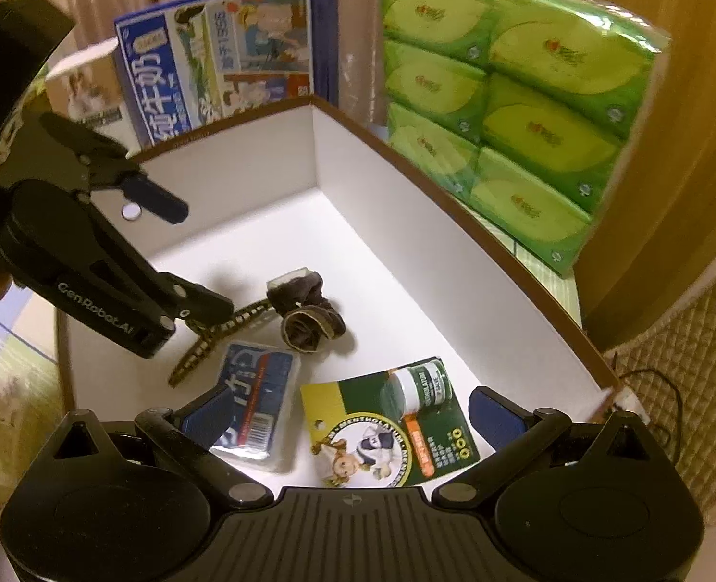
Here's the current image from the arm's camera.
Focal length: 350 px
<question>Distance between the blue card case at (262, 398) and the green tissue packs at (521, 115) please
Give it in millimetres. Roughly is fine. Tell me briefly.</question>
<answer>Somewhere around 306 mm.</answer>
<question>Which of the point at (324, 230) and the green tissue packs at (521, 115) is at the front, depth-wise? Tell me briefly.</question>
<answer>the green tissue packs at (521, 115)</answer>
<question>From this vantage point, how far off is the point at (419, 56), in millimetres? Roughly is fine. Tell me briefly.</question>
<answer>301 mm, roughly.</answer>
<question>Is the point at (416, 418) in excess of 170 mm from the lens? True or false?</question>
<answer>true</answer>
<question>which one is more distant the blue card case at (262, 398) or the point at (119, 336)
Answer in a sentence.</question>
<answer>I think the blue card case at (262, 398).</answer>
<question>Need depth of the point at (480, 537) from the camera. Give it in millimetres. Roughly is fine. Answer in a sentence.</question>
<answer>I'd say 44 mm.</answer>
<question>From where this photo was taken, how far away is the point at (414, 157), in millimetres? Roughly is fine. Tell me briefly.</question>
<answer>407 mm.</answer>
